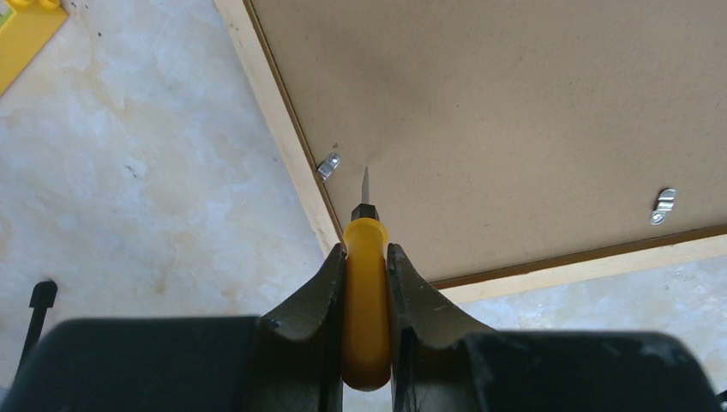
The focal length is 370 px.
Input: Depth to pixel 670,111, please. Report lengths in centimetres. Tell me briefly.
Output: Approximately 19.3 cm.
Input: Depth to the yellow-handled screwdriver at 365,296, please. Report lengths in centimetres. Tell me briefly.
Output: Approximately 11.2 cm.
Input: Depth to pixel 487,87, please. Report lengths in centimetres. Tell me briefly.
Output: Approximately 19.9 cm.
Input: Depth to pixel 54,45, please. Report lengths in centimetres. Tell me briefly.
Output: Approximately 22.6 cm.
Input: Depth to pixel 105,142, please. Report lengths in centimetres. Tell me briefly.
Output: Approximately 25.0 cm.
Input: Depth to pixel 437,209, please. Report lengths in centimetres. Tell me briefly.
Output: Approximately 23.3 cm.
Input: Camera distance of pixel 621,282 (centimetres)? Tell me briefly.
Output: Pixel 621,282 sits about 25.0 cm away.
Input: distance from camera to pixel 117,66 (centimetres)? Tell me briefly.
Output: I'd say 22.7 cm.
